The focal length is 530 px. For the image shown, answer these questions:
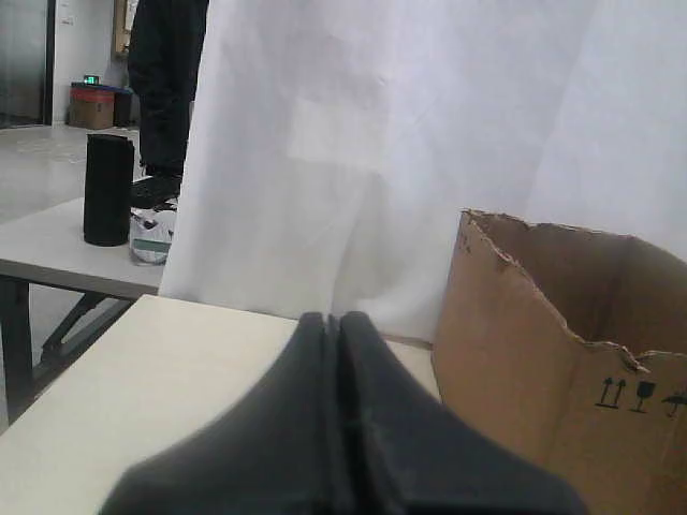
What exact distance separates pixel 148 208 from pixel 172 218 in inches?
3.14

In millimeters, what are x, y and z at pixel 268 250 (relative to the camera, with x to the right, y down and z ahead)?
(-94, 22, 680)

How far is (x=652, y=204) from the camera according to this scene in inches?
24.89

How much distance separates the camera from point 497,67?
594 millimetres

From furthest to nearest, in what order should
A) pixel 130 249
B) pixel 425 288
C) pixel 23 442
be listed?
1. pixel 130 249
2. pixel 425 288
3. pixel 23 442

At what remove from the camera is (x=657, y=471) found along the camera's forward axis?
0.353 metres

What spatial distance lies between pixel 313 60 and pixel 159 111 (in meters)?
0.887

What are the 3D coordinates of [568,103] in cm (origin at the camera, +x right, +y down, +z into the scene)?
(25.5, -14.7, 60.0)

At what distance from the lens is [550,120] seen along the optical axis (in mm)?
608

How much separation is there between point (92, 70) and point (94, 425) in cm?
517.7

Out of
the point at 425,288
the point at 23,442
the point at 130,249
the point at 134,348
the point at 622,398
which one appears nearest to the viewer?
the point at 622,398

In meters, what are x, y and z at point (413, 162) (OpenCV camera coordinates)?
(0.087, -0.085, 0.633)

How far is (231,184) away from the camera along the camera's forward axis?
65.4cm

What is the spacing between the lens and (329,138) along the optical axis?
2.065 feet

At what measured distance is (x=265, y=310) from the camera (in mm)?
710

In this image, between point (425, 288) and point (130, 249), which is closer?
point (425, 288)

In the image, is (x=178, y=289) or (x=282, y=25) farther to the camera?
(x=178, y=289)

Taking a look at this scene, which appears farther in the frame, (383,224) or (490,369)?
(383,224)

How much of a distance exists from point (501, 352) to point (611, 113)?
0.334 m

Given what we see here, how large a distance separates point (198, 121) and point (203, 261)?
0.179 m

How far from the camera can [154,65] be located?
4.357 ft

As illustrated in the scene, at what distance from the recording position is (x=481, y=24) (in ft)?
1.910

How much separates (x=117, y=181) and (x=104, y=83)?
4525mm
